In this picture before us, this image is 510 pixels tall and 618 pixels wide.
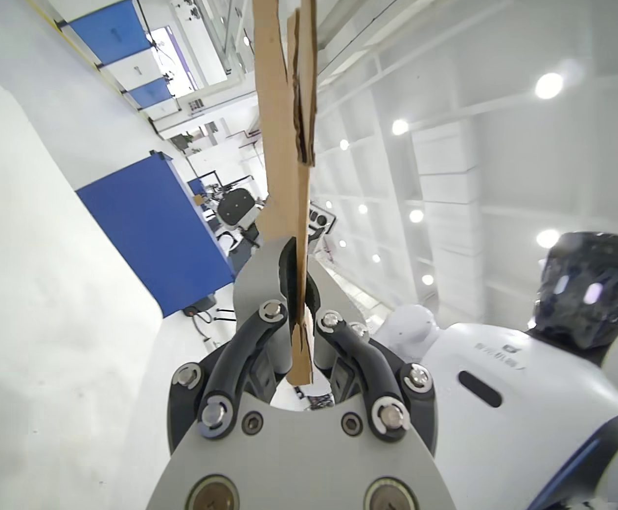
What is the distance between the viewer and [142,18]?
3.31 meters

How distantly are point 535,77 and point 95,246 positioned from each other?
679.8 centimetres

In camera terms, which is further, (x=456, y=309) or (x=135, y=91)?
(x=456, y=309)

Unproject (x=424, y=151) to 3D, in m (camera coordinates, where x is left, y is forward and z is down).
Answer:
(-3.341, 6.788, -2.970)

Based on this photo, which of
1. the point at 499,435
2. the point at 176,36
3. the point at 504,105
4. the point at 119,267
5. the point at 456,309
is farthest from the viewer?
the point at 456,309

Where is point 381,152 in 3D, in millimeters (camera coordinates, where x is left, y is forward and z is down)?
(-2456, 7961, -3454)

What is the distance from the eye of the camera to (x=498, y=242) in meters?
6.13

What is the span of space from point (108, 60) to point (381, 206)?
27.359ft

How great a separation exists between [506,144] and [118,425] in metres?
7.06

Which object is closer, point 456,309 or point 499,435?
point 499,435

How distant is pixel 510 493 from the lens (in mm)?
249

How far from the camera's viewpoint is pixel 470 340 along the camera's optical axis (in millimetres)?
429

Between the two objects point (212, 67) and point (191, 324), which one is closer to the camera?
point (191, 324)

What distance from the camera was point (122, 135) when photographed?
131.50 inches

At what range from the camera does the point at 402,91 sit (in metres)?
6.53

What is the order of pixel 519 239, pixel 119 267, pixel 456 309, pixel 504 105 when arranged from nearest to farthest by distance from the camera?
pixel 119 267 < pixel 504 105 < pixel 519 239 < pixel 456 309

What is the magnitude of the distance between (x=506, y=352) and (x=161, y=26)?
9.47 m

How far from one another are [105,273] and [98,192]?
1.887 feet

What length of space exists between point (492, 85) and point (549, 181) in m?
2.34

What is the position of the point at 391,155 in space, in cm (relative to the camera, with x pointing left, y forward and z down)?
(-267.5, 769.2, -322.5)

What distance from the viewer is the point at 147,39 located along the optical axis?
3604mm

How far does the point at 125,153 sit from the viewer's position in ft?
10.32

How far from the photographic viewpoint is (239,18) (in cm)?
580.4
